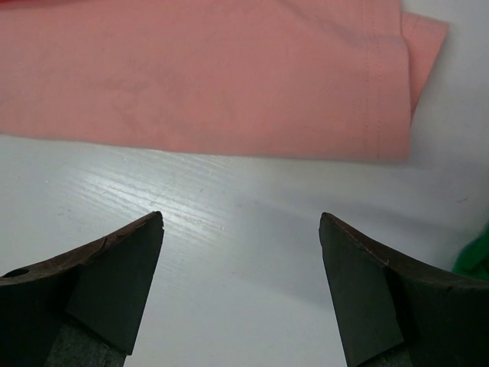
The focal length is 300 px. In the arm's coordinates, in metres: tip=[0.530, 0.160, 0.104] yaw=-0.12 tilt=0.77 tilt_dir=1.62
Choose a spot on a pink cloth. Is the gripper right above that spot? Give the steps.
Pink cloth: at (277, 78)
Going straight down, the gripper lands at: (262, 193)
Gap right in the image ≈ 0.011 m
Gap up in the image ≈ 0.084 m
Image right, in the arm's axes = (cos(yaw), sin(yaw)) = (cos(-0.12), sin(-0.12)) = (0.993, -0.120)
Image up, in the arm's axes = (-sin(yaw), cos(yaw)) = (0.120, 0.993)
Move = gap right · image right + gap up · image up = 0.011 · (0.993, -0.120) + 0.084 · (0.120, 0.993) = (0.021, 0.082) m
Target = tip + move = (0.530, 0.160) + (0.021, 0.082) = (0.551, 0.242) m
Distance to move = √(0.021² + 0.082²) = 0.085 m
Lined up (within 0.02 m)? 0.085 ≥ 0.02, so no
